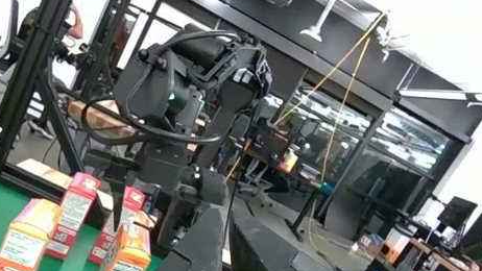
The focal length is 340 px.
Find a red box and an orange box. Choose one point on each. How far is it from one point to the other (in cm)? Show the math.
Red box: at (79, 196), depth ≈ 49.9 cm
Orange box: at (15, 268), depth ≈ 36.4 cm
Offset in the image plane ≈ 7.1 cm
Depth offset = 49.9 − 36.4 = 13.5 cm
Straight-line distance = √(offset in the image plane² + depth offset²) = √(7.1² + 13.5²) = 15.3 cm
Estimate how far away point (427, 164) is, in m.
4.446
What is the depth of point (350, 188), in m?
4.549
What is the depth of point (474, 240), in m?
3.283
